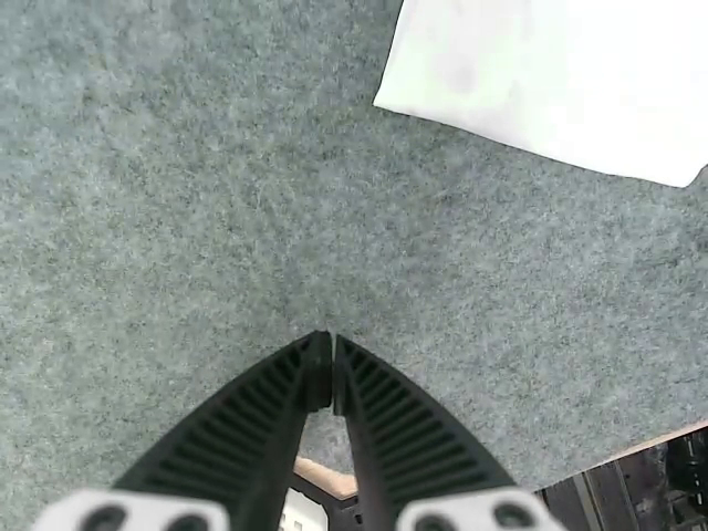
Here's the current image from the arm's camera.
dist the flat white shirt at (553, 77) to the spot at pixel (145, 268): 20.7cm
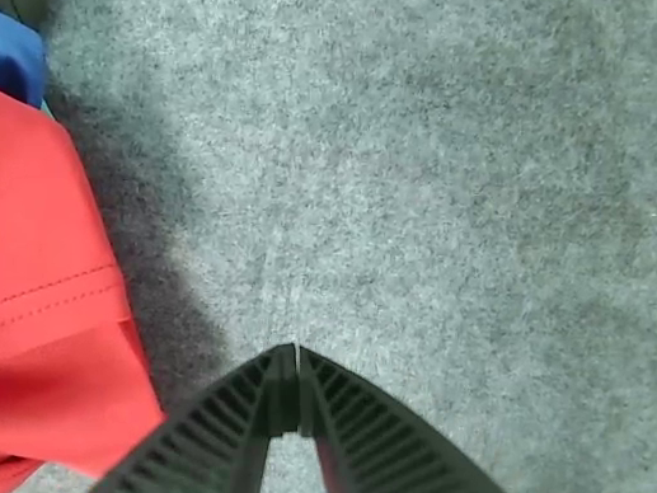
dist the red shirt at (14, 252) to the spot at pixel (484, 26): 17.4cm
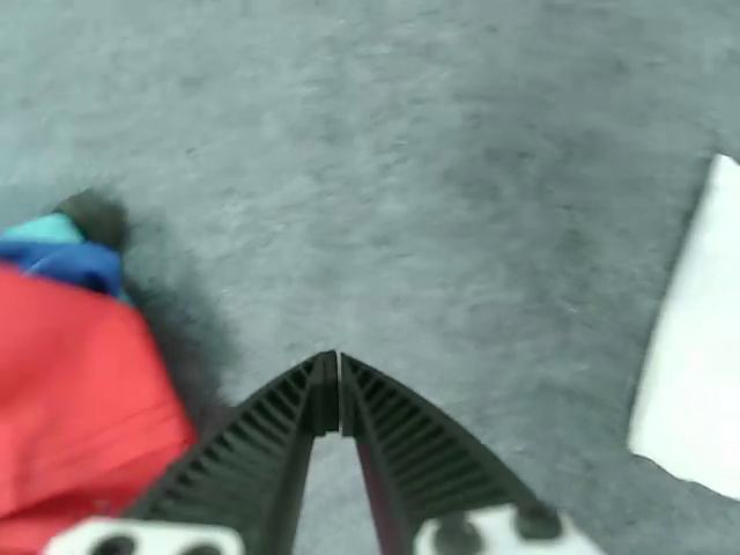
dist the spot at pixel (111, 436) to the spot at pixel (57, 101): 18.4cm
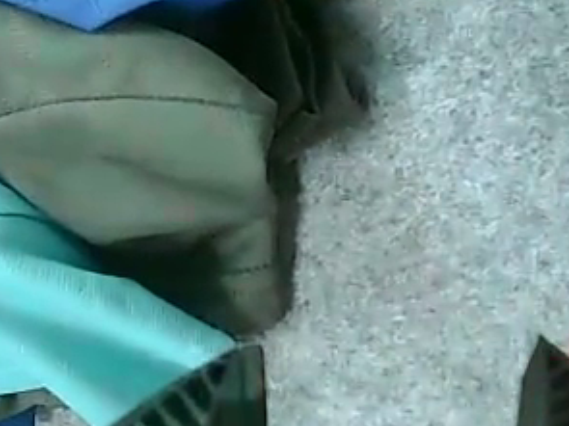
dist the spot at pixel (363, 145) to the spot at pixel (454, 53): 3.2cm
